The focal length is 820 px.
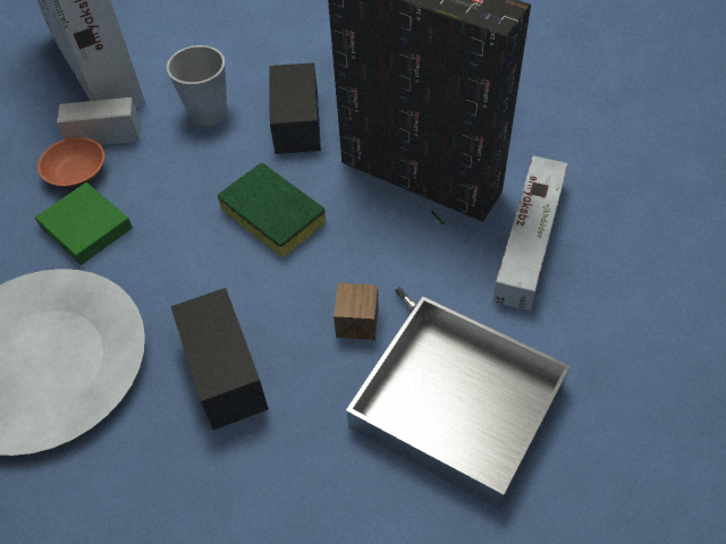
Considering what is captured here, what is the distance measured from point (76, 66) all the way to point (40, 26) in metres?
0.21

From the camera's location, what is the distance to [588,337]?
859 mm

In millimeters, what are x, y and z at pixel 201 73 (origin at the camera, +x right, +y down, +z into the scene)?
(-208, -256, 1056)

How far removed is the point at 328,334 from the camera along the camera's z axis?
0.87 m

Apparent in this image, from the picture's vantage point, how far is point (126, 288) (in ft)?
3.01

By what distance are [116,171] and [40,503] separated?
421mm

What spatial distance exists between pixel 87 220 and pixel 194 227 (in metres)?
0.12

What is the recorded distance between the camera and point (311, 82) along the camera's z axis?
102.6 cm

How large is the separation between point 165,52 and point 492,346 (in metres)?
0.64

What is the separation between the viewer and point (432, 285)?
2.968ft

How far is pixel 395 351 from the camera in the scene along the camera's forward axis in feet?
2.73

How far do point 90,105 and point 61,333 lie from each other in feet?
1.01

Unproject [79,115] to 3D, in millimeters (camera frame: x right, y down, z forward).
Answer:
(-348, -193, 1014)

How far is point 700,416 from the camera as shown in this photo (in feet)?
2.63

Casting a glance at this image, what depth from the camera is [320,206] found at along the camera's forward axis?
3.091 feet

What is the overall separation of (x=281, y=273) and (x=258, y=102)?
0.927 feet

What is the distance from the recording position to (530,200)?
3.017ft

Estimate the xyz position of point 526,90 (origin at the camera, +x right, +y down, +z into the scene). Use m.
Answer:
(0.217, -0.241, 1.080)
